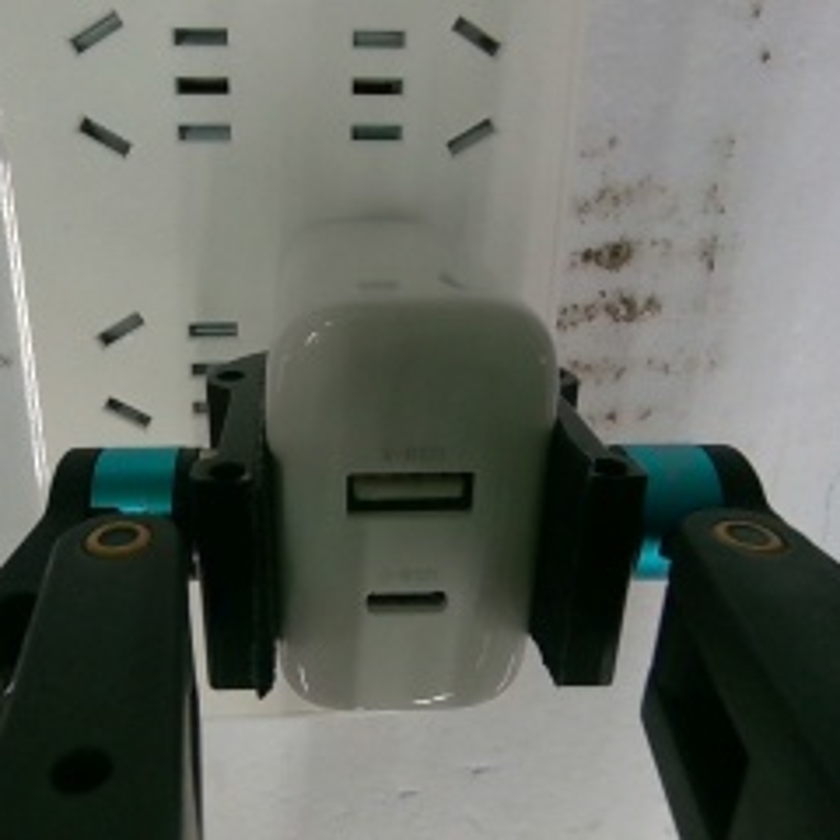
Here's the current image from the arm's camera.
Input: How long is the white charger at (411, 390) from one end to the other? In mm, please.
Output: 70 mm.
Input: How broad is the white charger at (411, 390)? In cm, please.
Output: 3.2 cm.
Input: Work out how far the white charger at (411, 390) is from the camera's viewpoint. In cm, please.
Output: 8.4 cm.
